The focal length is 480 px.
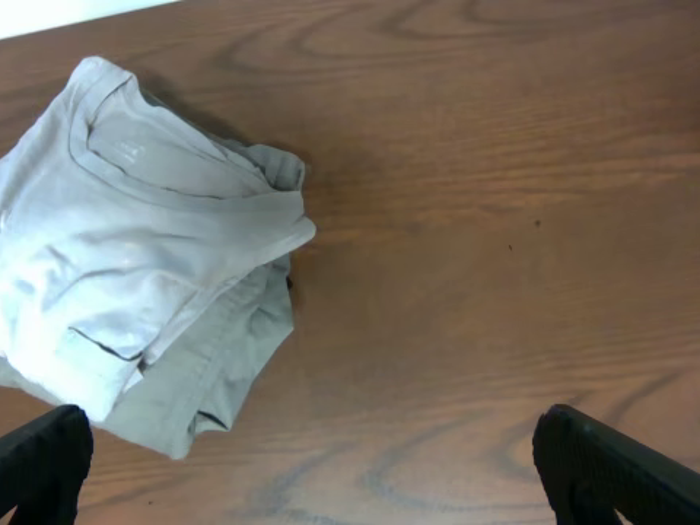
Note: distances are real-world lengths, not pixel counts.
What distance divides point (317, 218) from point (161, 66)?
0.873 feet

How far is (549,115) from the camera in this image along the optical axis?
51.8 cm

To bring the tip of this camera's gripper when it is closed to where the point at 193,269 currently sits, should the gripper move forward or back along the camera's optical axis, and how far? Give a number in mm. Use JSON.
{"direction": "forward", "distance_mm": 201}

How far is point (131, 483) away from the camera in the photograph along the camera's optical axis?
41.4 centimetres

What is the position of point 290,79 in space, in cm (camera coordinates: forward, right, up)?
(53.0, -6.7, 20.7)

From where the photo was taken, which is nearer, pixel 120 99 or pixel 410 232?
pixel 120 99

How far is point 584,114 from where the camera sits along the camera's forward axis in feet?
1.702

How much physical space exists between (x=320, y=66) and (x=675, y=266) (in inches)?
16.44

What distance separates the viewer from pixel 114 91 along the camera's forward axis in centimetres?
37.7

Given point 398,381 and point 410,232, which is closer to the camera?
point 398,381

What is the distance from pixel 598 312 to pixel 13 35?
729 millimetres

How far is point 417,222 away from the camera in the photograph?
484 millimetres

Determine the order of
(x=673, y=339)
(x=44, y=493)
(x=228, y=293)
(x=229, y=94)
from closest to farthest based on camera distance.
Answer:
(x=44, y=493)
(x=228, y=293)
(x=673, y=339)
(x=229, y=94)

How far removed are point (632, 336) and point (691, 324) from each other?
0.057 metres

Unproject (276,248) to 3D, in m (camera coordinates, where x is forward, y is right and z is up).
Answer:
(0.338, -0.053, 0.010)

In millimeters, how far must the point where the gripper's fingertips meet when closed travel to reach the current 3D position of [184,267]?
224

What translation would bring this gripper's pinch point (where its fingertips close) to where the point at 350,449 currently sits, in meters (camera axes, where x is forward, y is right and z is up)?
(0.331, 0.008, -0.134)

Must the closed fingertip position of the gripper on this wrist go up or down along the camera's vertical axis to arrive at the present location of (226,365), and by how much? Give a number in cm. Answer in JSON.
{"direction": "down", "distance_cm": 4.4}

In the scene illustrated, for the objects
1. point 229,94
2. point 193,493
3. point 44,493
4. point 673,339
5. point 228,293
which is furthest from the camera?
point 229,94

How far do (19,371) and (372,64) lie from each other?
45.1 cm

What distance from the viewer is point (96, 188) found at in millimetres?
306

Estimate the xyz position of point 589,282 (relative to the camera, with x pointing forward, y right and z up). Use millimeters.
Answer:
(469, 228, -19)

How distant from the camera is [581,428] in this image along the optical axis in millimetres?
85

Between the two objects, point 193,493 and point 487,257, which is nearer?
point 193,493

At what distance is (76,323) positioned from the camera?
28.5 centimetres

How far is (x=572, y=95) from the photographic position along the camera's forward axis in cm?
52.5

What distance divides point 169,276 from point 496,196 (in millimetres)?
339
